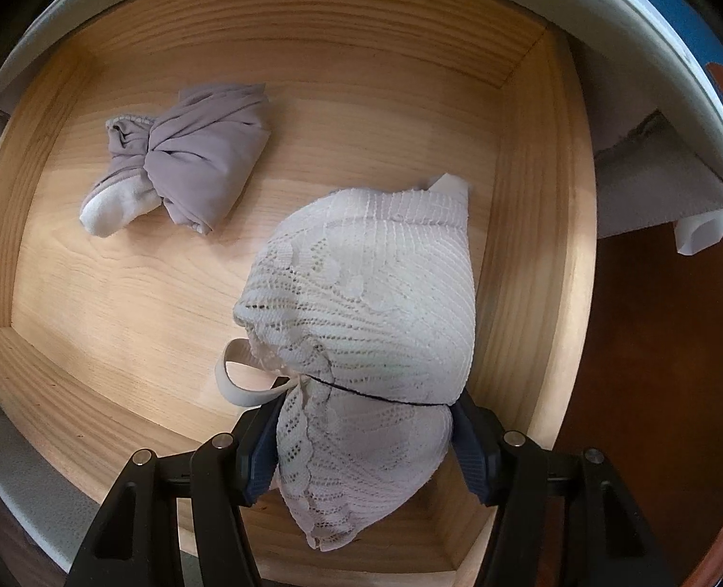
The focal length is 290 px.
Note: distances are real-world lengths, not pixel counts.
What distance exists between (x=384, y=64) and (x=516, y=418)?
0.227 m

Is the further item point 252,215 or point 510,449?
point 252,215

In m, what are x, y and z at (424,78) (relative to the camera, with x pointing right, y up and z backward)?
(0.044, 0.155, -0.166)

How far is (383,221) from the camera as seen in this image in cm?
9.2

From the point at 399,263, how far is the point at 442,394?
43 mm

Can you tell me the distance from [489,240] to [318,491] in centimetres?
15.2

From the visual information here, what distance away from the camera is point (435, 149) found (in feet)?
0.542

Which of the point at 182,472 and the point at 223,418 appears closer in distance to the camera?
the point at 182,472

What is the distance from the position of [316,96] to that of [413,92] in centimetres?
6.5

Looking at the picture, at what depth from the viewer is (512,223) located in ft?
0.436

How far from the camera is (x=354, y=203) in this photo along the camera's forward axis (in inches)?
3.65

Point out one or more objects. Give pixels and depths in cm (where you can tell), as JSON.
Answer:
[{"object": "drawer wall", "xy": [526, 221], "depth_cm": 11.9}, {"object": "red-brown floor", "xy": [655, 365]}, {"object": "lace bra", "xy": [369, 294]}]

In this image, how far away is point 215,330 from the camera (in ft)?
0.507

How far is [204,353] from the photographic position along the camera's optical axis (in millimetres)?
153

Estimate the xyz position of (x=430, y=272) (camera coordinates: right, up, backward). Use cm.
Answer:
(2.1, 0.7, -8.9)

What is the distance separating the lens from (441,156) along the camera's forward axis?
0.165 meters

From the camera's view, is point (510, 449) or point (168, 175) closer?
point (510, 449)

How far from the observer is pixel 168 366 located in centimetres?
15.1
